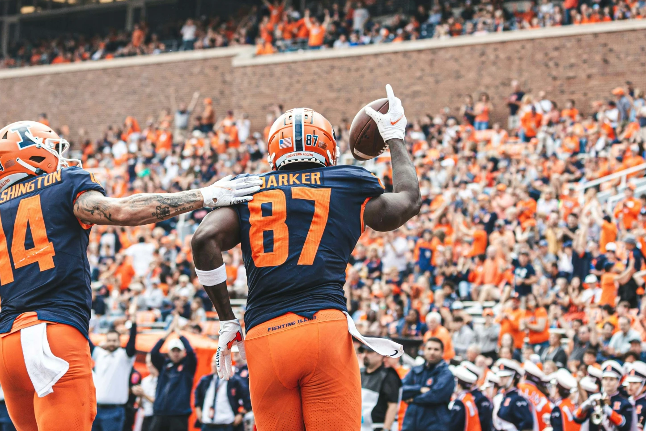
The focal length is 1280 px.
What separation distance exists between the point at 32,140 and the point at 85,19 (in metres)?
34.0

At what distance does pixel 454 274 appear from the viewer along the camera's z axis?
18704mm

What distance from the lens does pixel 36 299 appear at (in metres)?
5.99

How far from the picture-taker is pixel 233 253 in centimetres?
2164

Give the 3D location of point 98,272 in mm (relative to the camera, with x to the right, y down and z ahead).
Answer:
(-4106, 1045, 23471)

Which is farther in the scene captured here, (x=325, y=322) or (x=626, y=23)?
(x=626, y=23)

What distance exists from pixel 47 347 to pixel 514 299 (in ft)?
38.1

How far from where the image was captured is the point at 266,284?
5623mm

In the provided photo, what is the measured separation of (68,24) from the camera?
3970cm

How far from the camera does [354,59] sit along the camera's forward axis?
2909cm

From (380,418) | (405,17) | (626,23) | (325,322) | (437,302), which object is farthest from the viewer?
(405,17)

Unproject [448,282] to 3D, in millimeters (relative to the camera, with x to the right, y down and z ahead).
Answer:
(1774, 939, 18051)

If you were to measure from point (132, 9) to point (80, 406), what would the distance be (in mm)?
33148

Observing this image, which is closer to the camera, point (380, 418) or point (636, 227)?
point (380, 418)

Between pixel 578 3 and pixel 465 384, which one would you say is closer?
pixel 465 384

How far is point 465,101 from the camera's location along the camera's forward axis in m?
26.6

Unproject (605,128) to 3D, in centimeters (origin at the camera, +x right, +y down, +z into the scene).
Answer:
(488, -150, 2210)

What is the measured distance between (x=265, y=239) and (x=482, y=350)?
10.4 m

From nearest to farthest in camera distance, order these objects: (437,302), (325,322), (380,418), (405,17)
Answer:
(325,322)
(380,418)
(437,302)
(405,17)

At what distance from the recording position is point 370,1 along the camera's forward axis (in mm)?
31601

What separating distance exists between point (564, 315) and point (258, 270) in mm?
11244

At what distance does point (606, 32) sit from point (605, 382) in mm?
14238

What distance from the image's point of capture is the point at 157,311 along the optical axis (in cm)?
2014
